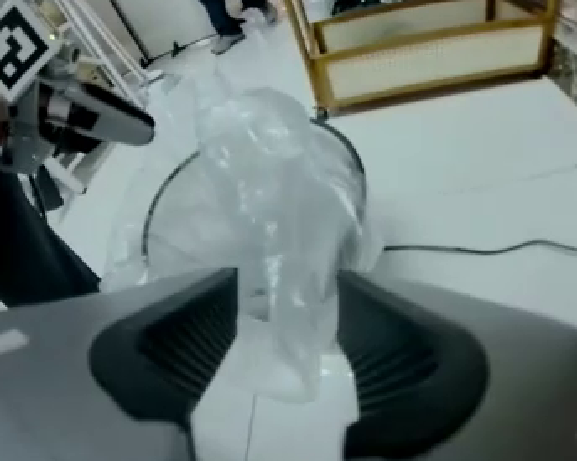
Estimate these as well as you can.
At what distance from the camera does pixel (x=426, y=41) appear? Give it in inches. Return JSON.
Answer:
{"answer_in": 16.3}
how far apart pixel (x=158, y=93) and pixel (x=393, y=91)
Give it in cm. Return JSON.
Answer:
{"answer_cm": 126.7}
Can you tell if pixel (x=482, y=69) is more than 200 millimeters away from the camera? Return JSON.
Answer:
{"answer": true}
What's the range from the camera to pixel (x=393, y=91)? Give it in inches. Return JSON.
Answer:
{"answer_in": 21.3}
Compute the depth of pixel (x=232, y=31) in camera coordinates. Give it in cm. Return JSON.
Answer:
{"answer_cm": 131.3}
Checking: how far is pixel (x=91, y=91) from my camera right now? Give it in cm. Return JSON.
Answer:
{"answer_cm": 20.3}
